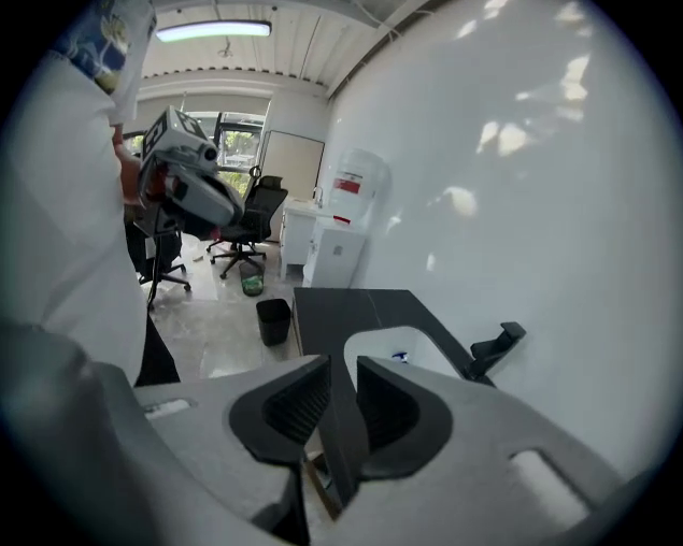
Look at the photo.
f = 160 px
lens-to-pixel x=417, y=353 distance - 0.46 metres
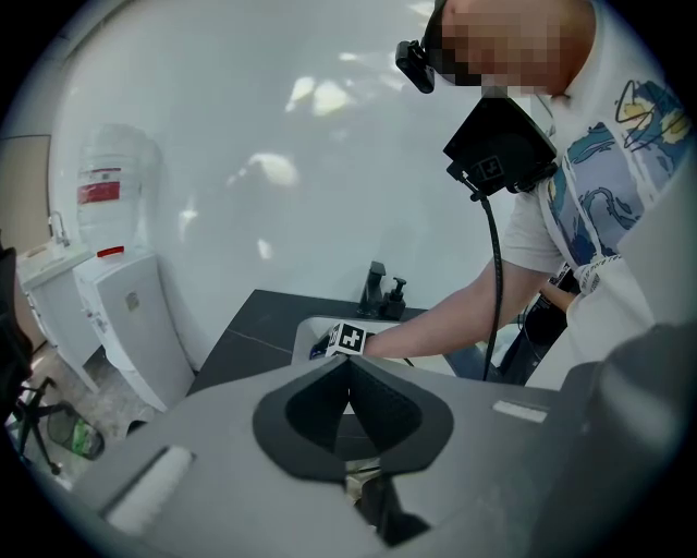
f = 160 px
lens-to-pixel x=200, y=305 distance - 0.55 metres
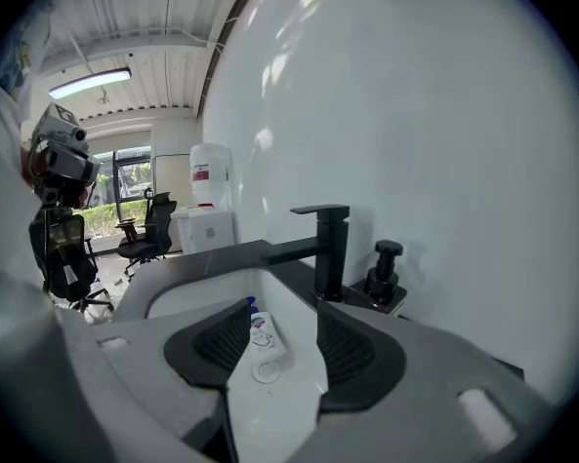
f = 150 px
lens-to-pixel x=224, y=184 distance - 0.94 metres
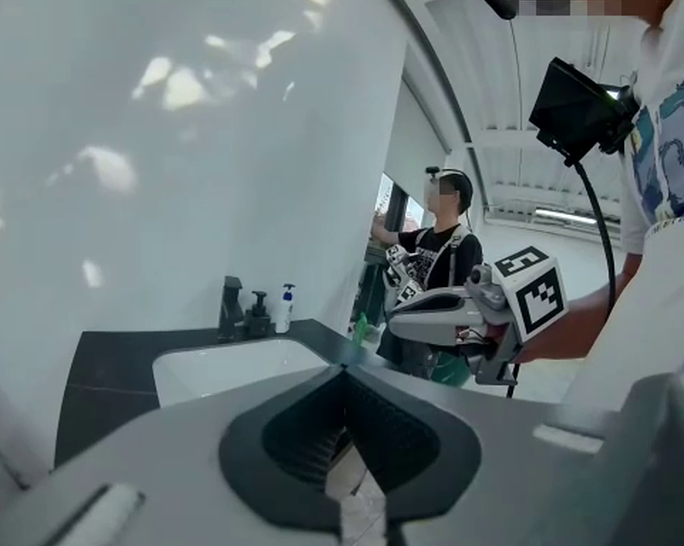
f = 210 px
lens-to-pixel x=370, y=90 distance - 0.87 metres
